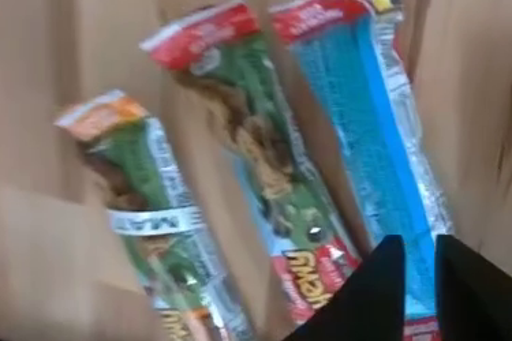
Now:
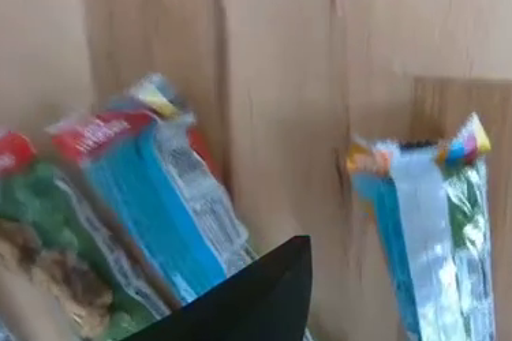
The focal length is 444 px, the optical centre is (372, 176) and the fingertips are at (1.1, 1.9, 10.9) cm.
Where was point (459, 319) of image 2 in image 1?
out of view
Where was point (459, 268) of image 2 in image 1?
out of view
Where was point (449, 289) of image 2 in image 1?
out of view
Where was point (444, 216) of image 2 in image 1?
out of view
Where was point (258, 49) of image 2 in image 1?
out of view
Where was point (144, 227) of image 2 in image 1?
[345, 108]
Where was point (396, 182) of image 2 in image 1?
out of view
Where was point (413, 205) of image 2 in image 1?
out of view
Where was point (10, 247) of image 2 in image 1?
[222, 108]
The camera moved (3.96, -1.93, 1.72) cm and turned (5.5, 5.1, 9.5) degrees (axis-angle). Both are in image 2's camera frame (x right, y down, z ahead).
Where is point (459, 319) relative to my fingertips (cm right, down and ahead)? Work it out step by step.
In image 1: out of view, so can't triangulate
Depth ≈ 11.1 cm
Right of the camera = (x - centre x) × depth / focal length = (459 - 372) × 11.1 / 444 = 2.2 cm
Down from the camera = (y - centre y) × depth / focal length = (319 - 176) × 11.1 / 444 = 3.6 cm
From the fingertips = (right, down, depth) - fingertips = (2.2, 3.6, 11.1) - (1.1, 1.9, 10.9) = (1.1, 1.7, 0.2) cm
Between the fingers? maybe
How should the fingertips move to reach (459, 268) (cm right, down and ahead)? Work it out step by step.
In image 1: out of view, so can't triangulate
Depth ≈ 11.0 cm
Right of the camera = (x - centre x) × depth / focal length = (459 - 372) × 11.0 / 444 = 2.2 cm
Down from the camera = (y - centre y) × depth / focal length = (268 - 176) × 11.0 / 444 = 2.3 cm
From the fingertips = (right, down, depth) - fingertips = (2.2, 2.3, 11.0) - (1.1, 1.9, 10.9) = (1.1, 0.4, 0.1) cm
Between the fingers? yes
